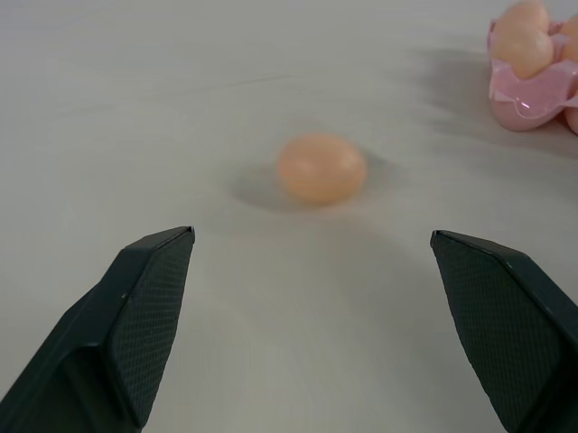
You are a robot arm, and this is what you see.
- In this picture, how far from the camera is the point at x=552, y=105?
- about 9.3 in
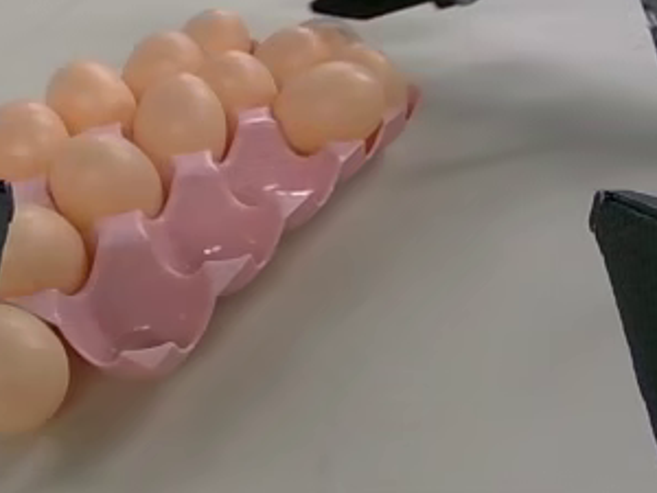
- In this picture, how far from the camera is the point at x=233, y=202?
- about 11.6 in
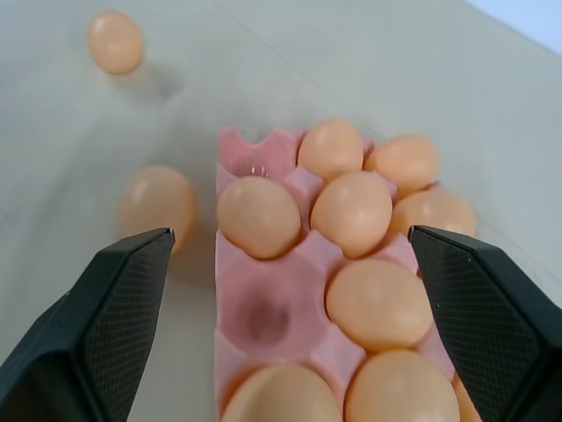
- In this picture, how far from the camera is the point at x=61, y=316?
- about 2.4 in
